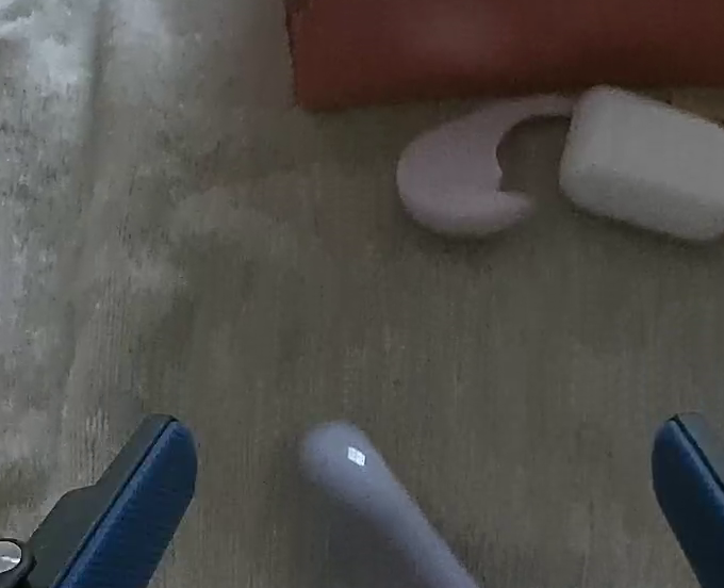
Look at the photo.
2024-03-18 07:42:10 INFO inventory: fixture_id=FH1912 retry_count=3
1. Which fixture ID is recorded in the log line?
FH1912
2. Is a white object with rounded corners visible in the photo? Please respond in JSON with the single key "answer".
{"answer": "yes"}
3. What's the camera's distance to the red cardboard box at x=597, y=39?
It's about 0.190 m away.
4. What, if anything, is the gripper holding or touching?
The gripper does not appear to be holding or touching anything.
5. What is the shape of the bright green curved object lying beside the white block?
It is pale pink, and hook-shaped.
